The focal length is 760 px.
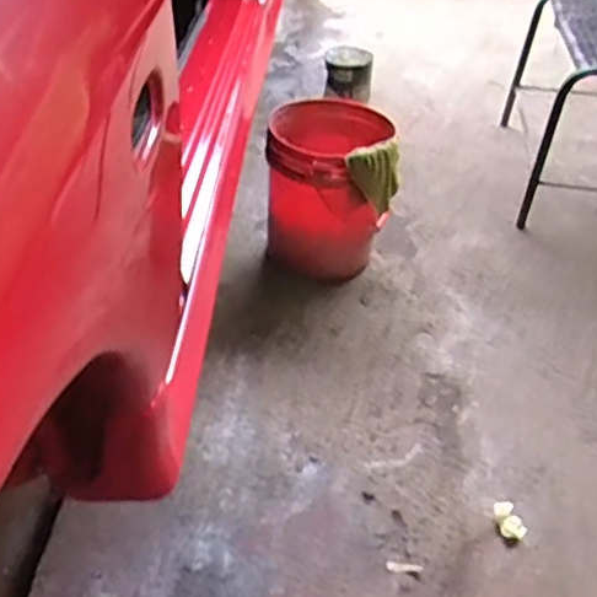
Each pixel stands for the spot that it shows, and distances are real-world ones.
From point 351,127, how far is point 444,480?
2.787ft

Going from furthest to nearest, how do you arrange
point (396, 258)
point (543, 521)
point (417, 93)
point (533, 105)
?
point (417, 93) > point (533, 105) > point (396, 258) > point (543, 521)

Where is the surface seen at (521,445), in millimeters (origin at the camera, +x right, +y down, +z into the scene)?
(444, 292, 1516)

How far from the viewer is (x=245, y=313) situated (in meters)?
1.765

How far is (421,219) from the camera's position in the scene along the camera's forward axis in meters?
2.135

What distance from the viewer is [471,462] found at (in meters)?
1.479

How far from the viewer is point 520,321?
179.6cm

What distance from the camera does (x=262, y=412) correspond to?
1560 mm

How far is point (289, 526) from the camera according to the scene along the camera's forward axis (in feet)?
4.397

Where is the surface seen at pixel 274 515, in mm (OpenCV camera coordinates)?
(-42, 383, 1348)

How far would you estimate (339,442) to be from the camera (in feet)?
4.947

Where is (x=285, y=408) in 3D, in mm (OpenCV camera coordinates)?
(-26, 226, 1564)

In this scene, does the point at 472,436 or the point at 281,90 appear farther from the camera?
the point at 281,90

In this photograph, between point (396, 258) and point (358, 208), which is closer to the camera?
point (358, 208)

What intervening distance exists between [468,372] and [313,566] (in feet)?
1.931

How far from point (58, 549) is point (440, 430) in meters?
0.750

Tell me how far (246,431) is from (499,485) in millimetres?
499

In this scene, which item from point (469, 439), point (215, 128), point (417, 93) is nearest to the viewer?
point (215, 128)

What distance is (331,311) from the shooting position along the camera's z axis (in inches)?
71.45

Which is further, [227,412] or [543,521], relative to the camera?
[227,412]

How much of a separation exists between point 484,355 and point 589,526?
17.98 inches

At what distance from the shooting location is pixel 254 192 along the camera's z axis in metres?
2.236

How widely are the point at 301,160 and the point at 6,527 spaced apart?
0.959 metres
